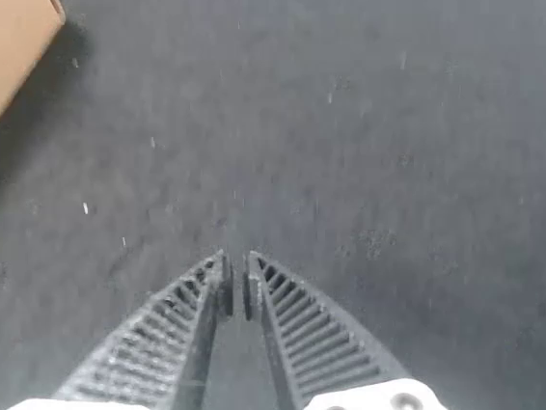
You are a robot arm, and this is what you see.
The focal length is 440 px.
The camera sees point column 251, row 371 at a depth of 16.9 cm.
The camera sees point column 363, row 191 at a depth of 19.9 cm.
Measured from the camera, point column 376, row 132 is 21.2 cm away.
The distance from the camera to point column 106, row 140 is 21.6 cm.
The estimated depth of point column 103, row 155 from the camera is 21.2 cm.
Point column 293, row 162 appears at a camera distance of 20.6 cm.
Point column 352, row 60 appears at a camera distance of 23.2 cm.
